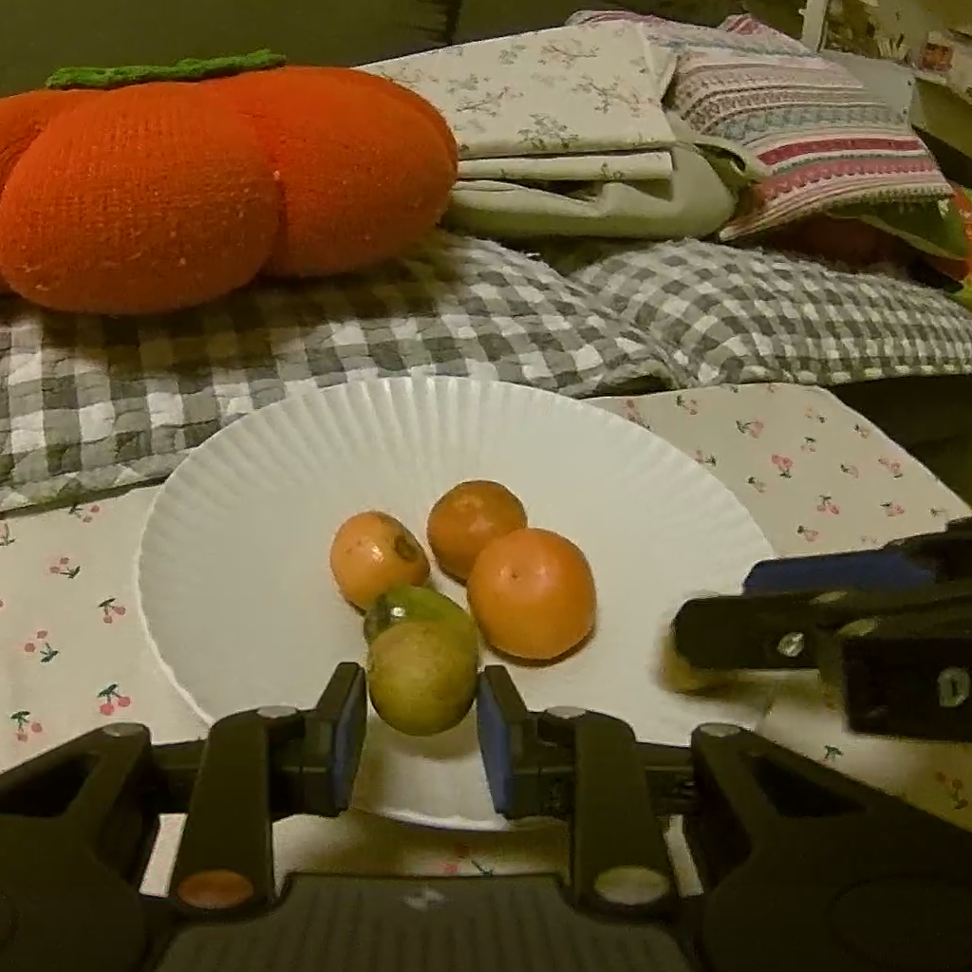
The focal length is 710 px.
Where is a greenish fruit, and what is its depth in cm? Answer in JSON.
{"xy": [423, 666], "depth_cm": 14.2}
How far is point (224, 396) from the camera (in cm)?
30.1
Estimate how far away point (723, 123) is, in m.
0.525
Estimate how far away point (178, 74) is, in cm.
31.1
